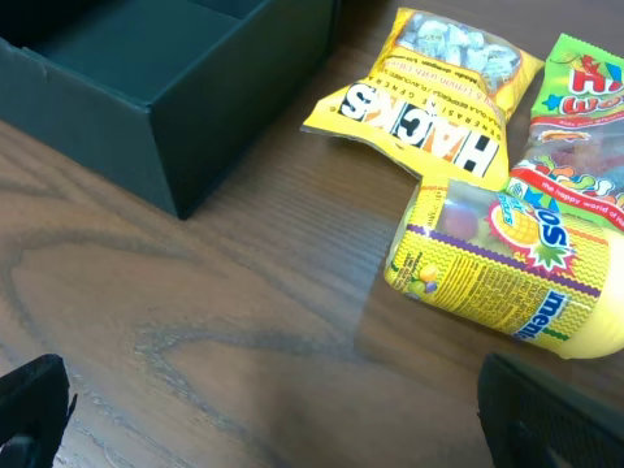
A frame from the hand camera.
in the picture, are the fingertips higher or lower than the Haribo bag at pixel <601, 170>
Lower
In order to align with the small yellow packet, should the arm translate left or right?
Right
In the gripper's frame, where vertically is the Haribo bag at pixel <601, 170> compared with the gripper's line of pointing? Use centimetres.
0.9 cm up
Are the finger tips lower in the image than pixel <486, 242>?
Yes
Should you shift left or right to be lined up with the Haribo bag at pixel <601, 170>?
Right
